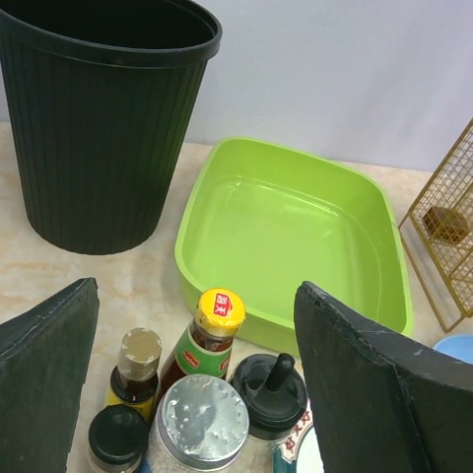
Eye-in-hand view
Query: If something were placed exactly halfway between the black-lidded jar near x=267, y=383 and the gold cap near x=140, y=350, would it appear to the right of the black-lidded jar near x=267, y=383?
Result: No.
Query: Scanning the image from right to left, is the gold cap near x=140, y=350 passed before the black-lidded jar near x=267, y=383?
Result: No.
